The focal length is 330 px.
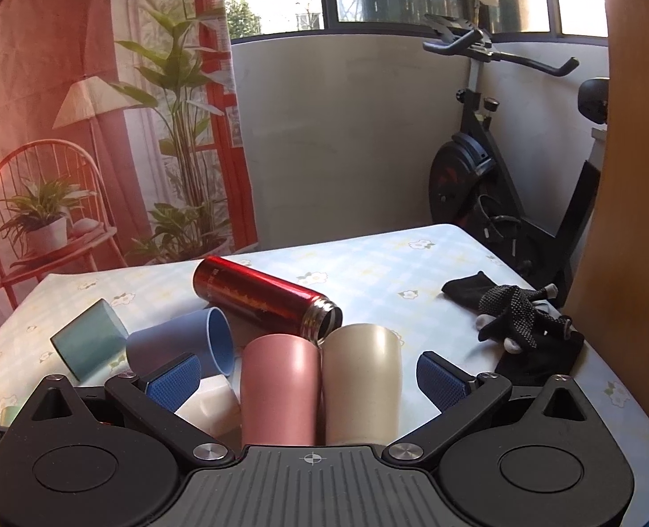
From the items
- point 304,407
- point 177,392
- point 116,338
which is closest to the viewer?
point 177,392

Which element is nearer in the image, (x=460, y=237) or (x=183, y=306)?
(x=183, y=306)

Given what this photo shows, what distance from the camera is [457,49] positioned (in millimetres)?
718

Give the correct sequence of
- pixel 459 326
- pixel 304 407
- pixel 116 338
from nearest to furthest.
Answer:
pixel 304 407
pixel 116 338
pixel 459 326

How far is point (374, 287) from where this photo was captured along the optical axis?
1.591 feet

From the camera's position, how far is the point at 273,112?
1.327 metres

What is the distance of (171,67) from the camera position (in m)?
0.837

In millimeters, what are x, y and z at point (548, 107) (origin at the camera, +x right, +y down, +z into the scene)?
(862, -608, 964)

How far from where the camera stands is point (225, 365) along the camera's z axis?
0.323m

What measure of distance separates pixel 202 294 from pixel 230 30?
138.3 centimetres

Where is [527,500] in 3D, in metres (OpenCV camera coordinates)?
(0.035, 0.039, 0.037)

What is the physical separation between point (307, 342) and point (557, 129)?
4.111 feet

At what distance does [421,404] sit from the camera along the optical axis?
29.1 centimetres

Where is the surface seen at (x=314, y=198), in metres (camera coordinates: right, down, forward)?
(-0.049, -0.309, 1.565)

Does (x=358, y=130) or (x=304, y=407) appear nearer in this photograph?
(x=304, y=407)

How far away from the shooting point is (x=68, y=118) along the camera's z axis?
0.669 meters

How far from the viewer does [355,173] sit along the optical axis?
5.062ft

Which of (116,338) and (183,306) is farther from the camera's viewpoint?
(183,306)

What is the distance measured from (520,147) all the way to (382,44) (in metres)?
0.749

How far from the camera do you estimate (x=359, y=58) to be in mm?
1271

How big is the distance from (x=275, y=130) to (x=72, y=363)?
128.2 cm

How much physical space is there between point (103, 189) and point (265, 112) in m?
0.761

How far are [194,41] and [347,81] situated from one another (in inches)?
27.75
